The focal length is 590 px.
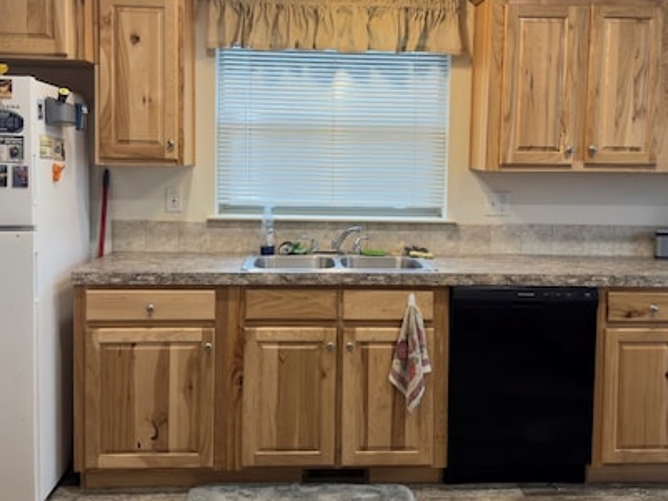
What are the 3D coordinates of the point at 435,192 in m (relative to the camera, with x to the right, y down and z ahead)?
(0.54, -0.31, 3.07)

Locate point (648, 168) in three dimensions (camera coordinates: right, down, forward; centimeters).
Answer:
(148, -39, 271)

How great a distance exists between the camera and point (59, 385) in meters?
2.53

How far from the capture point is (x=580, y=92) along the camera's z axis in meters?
2.64

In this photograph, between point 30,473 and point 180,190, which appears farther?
point 180,190

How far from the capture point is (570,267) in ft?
8.78

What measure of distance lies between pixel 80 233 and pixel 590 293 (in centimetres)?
226

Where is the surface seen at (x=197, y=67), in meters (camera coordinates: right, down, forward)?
(-0.69, -0.93, 2.90)

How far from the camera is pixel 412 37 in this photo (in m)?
2.80

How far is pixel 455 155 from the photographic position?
302 cm

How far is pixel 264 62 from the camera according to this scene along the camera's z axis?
2.93 metres

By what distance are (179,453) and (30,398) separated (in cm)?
62

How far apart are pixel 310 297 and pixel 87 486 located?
1233 millimetres

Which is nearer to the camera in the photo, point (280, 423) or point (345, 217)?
point (280, 423)

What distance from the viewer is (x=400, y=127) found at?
302 cm

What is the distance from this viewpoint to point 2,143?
6.96 ft

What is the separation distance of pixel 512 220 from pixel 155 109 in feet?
6.11

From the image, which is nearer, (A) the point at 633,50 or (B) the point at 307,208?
(A) the point at 633,50

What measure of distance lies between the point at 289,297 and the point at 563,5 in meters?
1.81

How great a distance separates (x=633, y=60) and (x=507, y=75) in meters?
0.58

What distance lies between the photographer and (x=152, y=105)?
2616 mm
